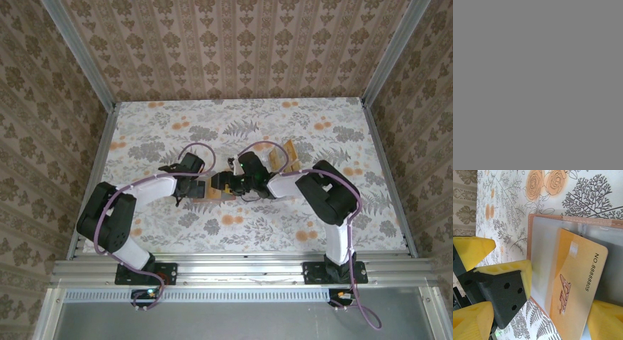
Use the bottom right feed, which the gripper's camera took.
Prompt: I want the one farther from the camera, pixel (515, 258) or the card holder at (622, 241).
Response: Pixel (515, 258).

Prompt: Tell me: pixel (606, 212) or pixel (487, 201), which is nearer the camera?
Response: Pixel (606, 212).

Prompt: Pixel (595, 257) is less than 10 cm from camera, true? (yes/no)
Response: Yes.

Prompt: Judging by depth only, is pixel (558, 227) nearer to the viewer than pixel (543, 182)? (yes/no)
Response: Yes.

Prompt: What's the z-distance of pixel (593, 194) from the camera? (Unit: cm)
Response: Around 10.1 cm.

